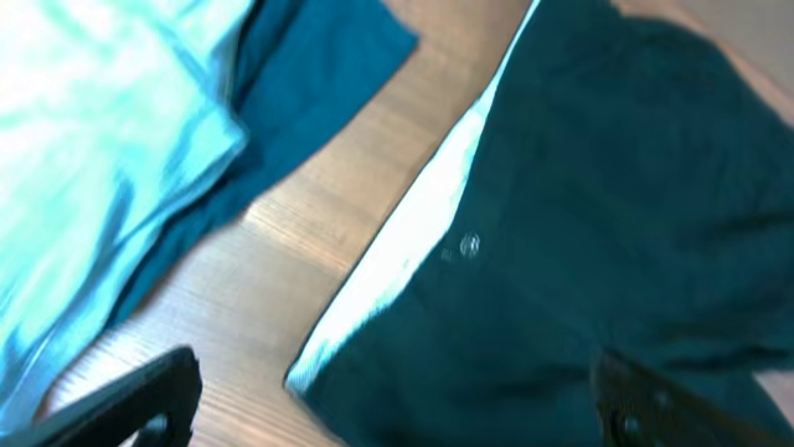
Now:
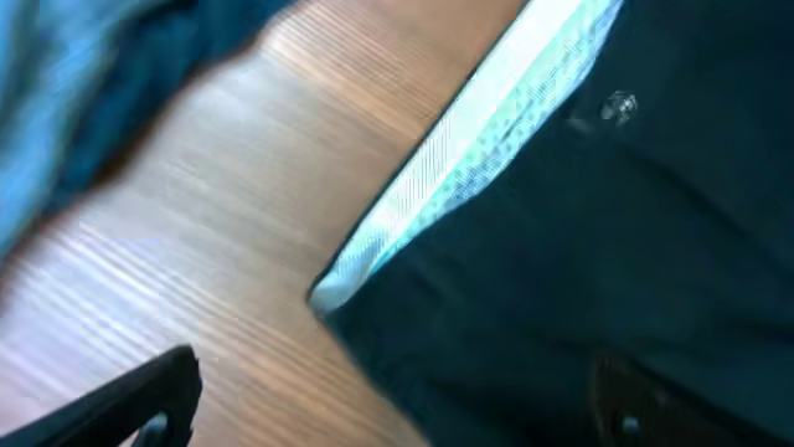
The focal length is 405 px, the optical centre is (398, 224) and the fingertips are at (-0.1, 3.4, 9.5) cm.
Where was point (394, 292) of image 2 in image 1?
[339, 375]
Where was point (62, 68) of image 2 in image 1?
[134, 240]
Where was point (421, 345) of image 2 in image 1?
[359, 407]
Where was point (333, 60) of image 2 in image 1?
[290, 226]
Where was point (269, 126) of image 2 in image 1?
[249, 270]
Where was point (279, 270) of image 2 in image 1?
[261, 366]
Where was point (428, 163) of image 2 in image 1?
[355, 287]
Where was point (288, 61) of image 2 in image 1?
[260, 229]
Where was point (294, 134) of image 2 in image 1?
[266, 274]
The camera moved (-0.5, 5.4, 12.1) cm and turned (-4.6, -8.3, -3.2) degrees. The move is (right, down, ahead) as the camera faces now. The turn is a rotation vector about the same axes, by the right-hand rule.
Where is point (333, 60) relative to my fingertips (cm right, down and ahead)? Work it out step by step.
In image 1: (290, 226)
Lens distortion: small
Without the rotation = (290, 226) rotated by (4.6, 8.3, 3.2) degrees = (352, 189)
Parallax in y = 189 - 60 = 129 px
Pixels from centre = 189 - 224 = -35 px
Depth = (focal length * move down - pixels from centre * move ahead) / parallax = (405 * 5.4 - (-35) * 12.1) / 129 = (2187 - (-423.5)) / 129 = 2610.5 / 129 = 20.2 cm
Right of the camera = (x - centre x) * depth / focal length = (333 - 398) * 20.2 / 405 = -3.2 cm
Down from the camera = (y - centre y) * depth / focal length = (60 - 224) * 20.2 / 405 = -8.2 cm
Offset = (right, down, depth) - fingertips = (-3.2, -8.2, 20.2) - (-0.1, 3.4, 9.5) = (-3.1, -11.6, 10.7) cm
Between the fingers? no
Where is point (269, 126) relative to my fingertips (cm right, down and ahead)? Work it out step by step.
In image 1: (249, 270)
Lens distortion: small
Without the rotation = (249, 270) rotated by (4.6, 8.3, 3.2) degrees = (312, 230)
Parallax in y = 230 - 126 = 104 px
Pixels from centre = 230 - 224 = 6 px
Depth = (focal length * move down - pixels from centre * move ahead) / parallax = (405 * 5.4 - 6 * 12.1) / 104 = (2187 - 72.6) / 104 = 2114.4 / 104 = 20.3 cm
Right of the camera = (x - centre x) * depth / focal length = (269 - 398) * 20.3 / 405 = -6.5 cm
Down from the camera = (y - centre y) * depth / focal length = (126 - 224) * 20.3 / 405 = -4.9 cm
Offset = (right, down, depth) - fingertips = (-6.5, -4.9, 20.3) - (-0.1, 3.4, 9.5) = (-6.4, -8.3, 10.8) cm
Between the fingers? no
